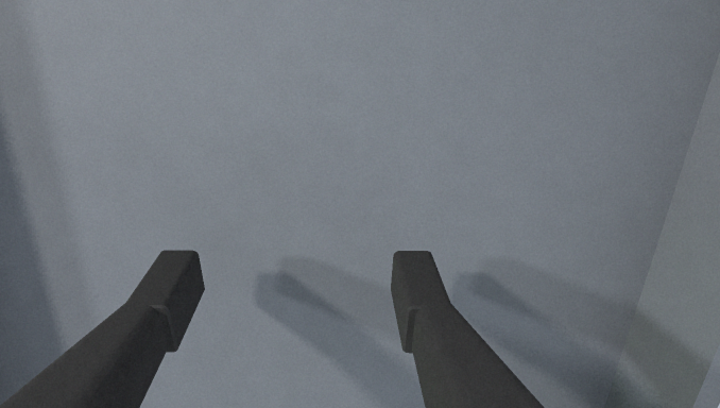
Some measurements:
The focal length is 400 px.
In three-dimensional space, how far apart are the point at (697, 46) and the tray at pixel (307, 177)? In millimeters, please. Roughly is fine.

109mm

I want to know how far the point at (603, 101) is from the point at (310, 223). In millimeters, please. Roughly is fine.

89mm

Distance of the point at (532, 186) from camera < 53mm? Return a boolean.

False

The tray at pixel (307, 177) closer than 80mm to the lens? Return a boolean.

False

Please report the distance between the lens and the point at (560, 227). In millimeters, please. Roughly is fine.

129mm

Estimate the distance between the camera and the point at (603, 101). In millimeters, please. Roughly is fine.

117mm

If I'm looking through this camera, how far away is the point at (310, 223)? In millimeters, please. Roughly is fine.

123mm

What's the camera depth reading for the point at (697, 46)? In millimeters, please. Roughly is fine.

113mm

